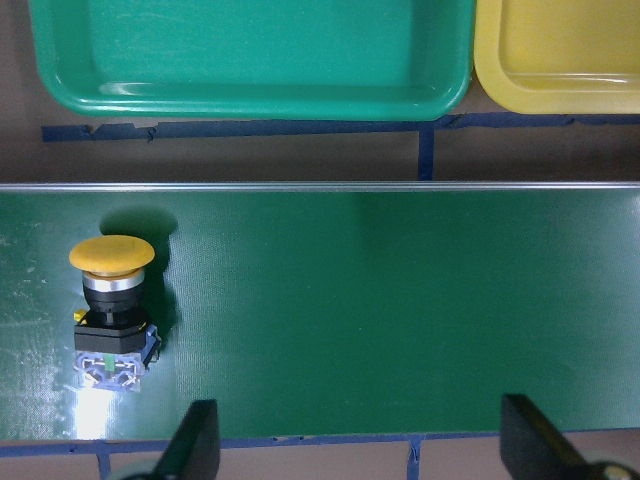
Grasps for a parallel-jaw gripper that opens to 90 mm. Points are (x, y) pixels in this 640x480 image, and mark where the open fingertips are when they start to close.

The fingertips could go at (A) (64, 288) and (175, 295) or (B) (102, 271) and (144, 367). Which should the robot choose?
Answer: A

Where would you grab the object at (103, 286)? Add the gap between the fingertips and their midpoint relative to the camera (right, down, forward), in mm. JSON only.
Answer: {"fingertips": [[69, 312], [178, 329]], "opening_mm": 59, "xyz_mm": [-110, 46, 251]}

